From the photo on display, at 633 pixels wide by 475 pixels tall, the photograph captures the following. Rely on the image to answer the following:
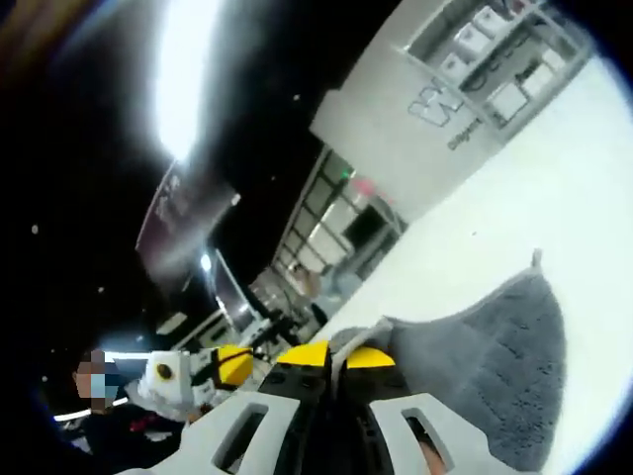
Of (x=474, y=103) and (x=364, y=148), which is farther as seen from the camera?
(x=364, y=148)

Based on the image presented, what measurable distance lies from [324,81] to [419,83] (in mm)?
1204

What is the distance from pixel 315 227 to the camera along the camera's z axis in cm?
456.1

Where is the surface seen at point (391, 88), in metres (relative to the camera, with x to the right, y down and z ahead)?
(0.749, -1.931, 1.967)

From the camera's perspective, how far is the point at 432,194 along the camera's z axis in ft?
7.72

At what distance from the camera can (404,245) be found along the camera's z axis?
29.01 inches

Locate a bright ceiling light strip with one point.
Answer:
(183, 69)

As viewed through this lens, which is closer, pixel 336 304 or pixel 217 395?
pixel 217 395

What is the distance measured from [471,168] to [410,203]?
3.088ft

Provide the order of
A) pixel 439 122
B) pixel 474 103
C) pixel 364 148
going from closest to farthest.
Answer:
pixel 474 103 < pixel 439 122 < pixel 364 148

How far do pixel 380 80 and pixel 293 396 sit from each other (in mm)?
2937

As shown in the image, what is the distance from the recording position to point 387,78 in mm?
1913

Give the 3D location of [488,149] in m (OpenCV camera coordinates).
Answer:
(1.728, -1.051, 1.635)

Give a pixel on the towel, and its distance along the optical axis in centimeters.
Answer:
(491, 366), 8.9 centimeters

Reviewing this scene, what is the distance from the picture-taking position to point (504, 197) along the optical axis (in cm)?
28.0

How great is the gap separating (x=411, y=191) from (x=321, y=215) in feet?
7.16

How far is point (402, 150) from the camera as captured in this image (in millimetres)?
2329

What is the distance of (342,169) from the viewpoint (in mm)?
3522

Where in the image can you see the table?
[535, 209]

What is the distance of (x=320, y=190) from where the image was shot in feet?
13.20
